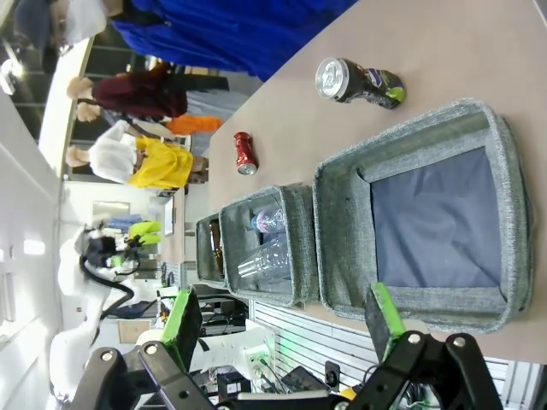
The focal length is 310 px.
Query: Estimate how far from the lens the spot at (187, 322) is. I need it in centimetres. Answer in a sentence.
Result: The image puts the spot at (187, 322) at a depth of 12.4 cm.
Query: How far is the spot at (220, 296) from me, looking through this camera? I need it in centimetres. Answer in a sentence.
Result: The z-distance from the camera to the spot at (220, 296) is 262.5 cm.
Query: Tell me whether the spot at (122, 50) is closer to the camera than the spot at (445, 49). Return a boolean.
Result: False
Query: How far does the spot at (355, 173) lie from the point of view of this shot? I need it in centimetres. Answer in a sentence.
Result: The spot at (355, 173) sits 47.0 cm from the camera.
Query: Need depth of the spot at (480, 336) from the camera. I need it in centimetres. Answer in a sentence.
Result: Along the camera's viewing axis, the spot at (480, 336) is 29.2 cm out.
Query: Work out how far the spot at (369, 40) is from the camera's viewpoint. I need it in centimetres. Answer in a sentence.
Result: In camera coordinates, the spot at (369, 40) has a depth of 46.3 cm.
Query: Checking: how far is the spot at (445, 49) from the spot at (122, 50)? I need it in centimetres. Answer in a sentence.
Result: Measured in 3D, the distance from the spot at (445, 49) to the spot at (122, 50) is 542.9 cm.
